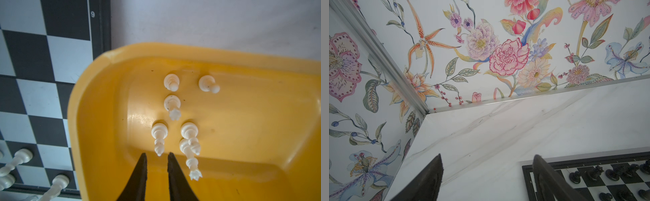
The hand-frame displacement from the fingertips to the yellow tray @ (243, 121) is 10 cm to the right, 0 cm up and 4 cm forward.
The white bishop @ (159, 137) is at a depth of 12 cm.
